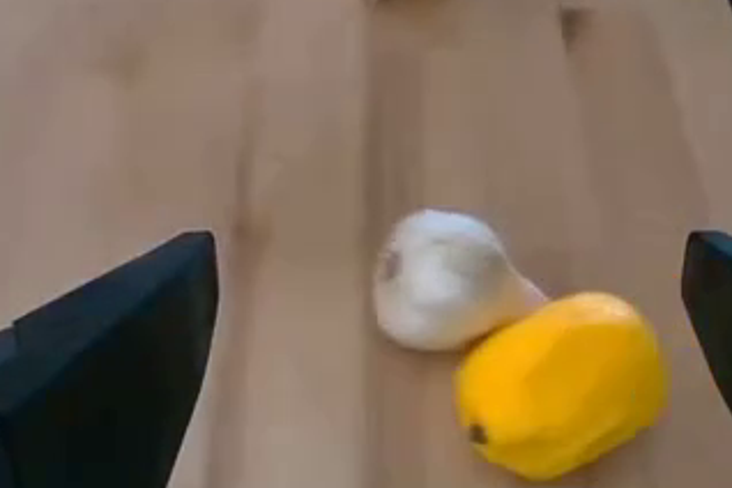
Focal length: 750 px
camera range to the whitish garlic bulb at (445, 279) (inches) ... 9.0
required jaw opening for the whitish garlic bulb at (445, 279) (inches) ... 1.9
